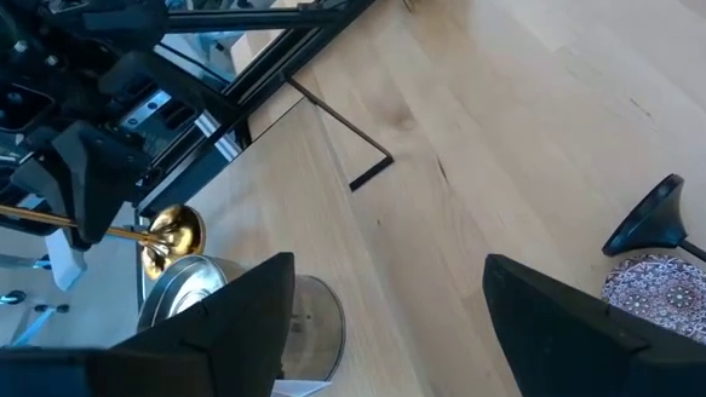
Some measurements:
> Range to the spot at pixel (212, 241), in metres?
0.351 metres
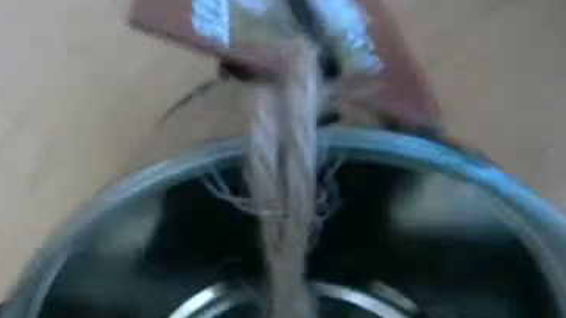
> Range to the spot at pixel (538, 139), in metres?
0.143 metres
